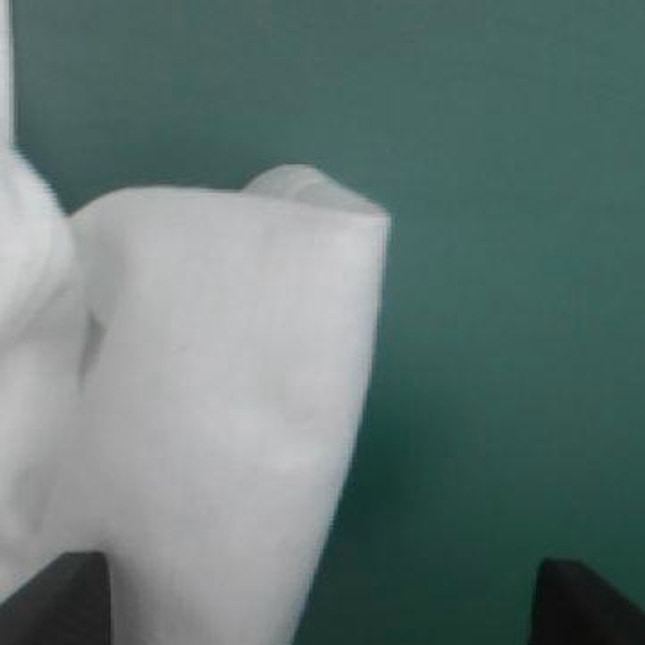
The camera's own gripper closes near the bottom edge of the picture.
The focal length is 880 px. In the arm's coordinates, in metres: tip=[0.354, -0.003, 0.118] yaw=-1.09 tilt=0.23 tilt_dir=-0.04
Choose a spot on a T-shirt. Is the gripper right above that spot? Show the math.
T-shirt: pixel (208, 447)
Spot straight below the gripper: (315, 597)
Gap right in the picture: about -0.016 m
Gap up in the picture: about 0.022 m
Picture right, in the arm's axes = (cos(yaw), sin(yaw)) = (cos(-1.09), sin(-1.09)) = (0.462, -0.887)
Picture up, in the arm's axes = (-sin(yaw), cos(yaw)) = (0.887, 0.462)
Move = gap right * picture right + gap up * picture up = -0.016 * (0.462, -0.887) + 0.022 * (0.887, 0.462) = (0.012, 0.024) m
Target = tip + move = (0.354, -0.003) + (0.012, 0.024) = (0.366, 0.021) m
Distance to move = sqrt(0.012^2 + 0.024^2) = 0.027 m
Lined up (within 0.02 m)? 0.027 >= 0.02, so no
